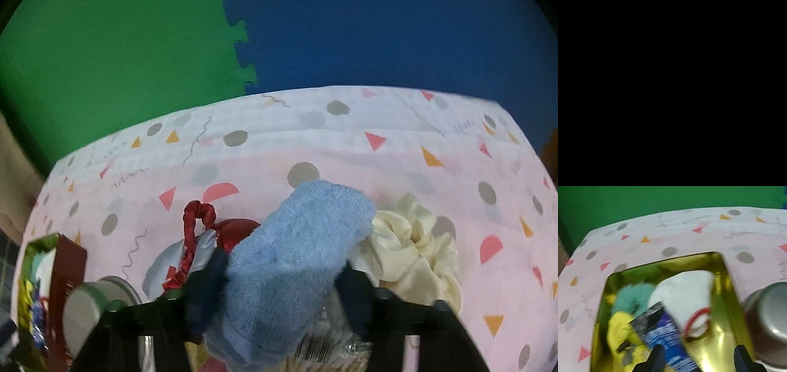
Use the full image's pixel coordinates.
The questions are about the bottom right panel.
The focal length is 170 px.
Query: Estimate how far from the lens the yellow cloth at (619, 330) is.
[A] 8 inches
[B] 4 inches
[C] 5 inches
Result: [A] 8 inches
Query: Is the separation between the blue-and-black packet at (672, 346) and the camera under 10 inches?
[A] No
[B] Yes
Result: [B] Yes
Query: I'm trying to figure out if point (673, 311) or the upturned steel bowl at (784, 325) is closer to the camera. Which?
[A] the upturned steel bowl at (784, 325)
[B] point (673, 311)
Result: [A] the upturned steel bowl at (784, 325)
